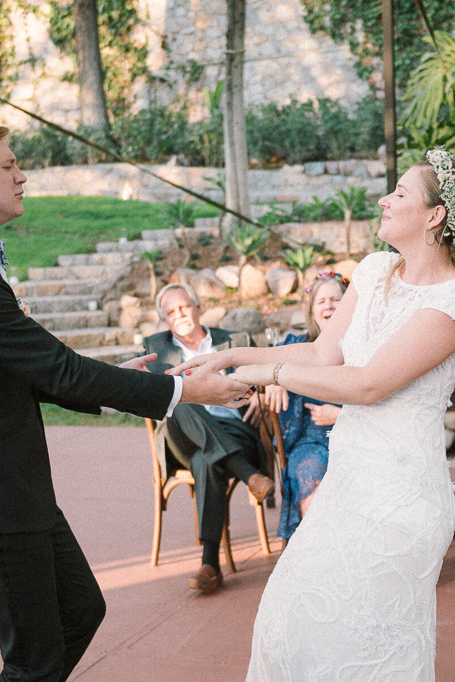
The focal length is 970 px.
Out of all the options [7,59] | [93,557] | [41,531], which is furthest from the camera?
[7,59]

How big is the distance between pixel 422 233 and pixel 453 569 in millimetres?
2816

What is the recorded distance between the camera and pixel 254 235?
39.2ft

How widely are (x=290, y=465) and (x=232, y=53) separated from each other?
8161 millimetres

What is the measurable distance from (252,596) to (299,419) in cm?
93

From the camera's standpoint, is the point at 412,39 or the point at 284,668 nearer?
the point at 284,668

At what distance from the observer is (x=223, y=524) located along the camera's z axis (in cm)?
468

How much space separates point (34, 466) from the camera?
228 centimetres

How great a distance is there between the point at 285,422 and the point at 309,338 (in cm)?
45

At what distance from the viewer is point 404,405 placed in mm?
2407

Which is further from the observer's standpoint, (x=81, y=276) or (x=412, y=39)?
(x=412, y=39)

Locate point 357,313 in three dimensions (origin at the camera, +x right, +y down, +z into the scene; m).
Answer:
(0.34, -0.07, 2.58)

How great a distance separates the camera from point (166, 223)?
44.1 feet

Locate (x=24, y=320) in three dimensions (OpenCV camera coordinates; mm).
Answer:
(-467, -48, 2224)

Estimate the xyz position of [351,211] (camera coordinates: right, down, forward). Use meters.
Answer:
(1.57, -1.64, 12.40)

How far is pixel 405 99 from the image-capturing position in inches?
329

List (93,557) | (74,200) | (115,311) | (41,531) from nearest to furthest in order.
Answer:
(41,531) → (93,557) → (115,311) → (74,200)

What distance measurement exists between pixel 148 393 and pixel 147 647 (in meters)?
1.87

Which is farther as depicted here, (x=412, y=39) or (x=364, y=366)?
(x=412, y=39)

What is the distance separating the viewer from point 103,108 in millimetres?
17121

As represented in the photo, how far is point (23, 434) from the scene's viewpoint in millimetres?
2267

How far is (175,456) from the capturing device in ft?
16.1

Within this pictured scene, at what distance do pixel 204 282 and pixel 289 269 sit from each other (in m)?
1.03
